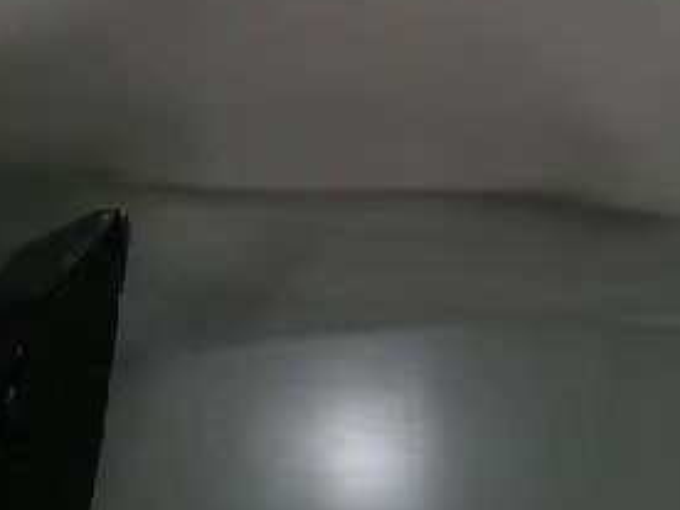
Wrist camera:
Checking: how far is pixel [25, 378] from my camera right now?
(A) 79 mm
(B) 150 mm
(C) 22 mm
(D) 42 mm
A
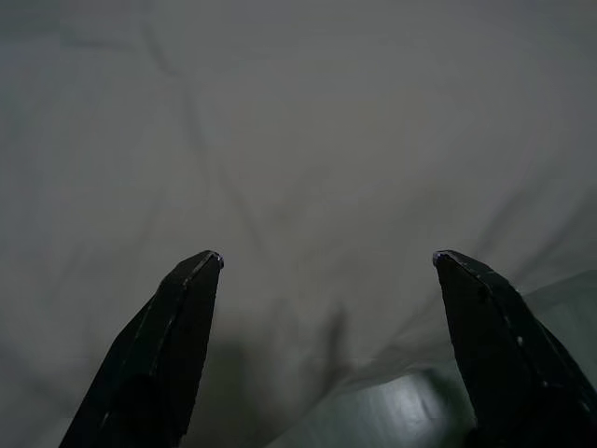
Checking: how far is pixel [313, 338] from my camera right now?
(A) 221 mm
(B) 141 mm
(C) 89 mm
A
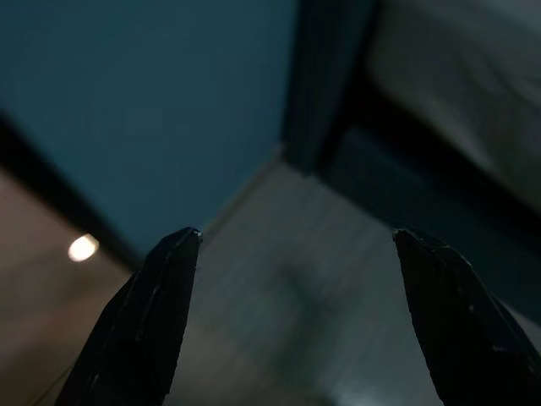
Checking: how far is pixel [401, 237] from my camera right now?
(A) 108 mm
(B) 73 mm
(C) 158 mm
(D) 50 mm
A
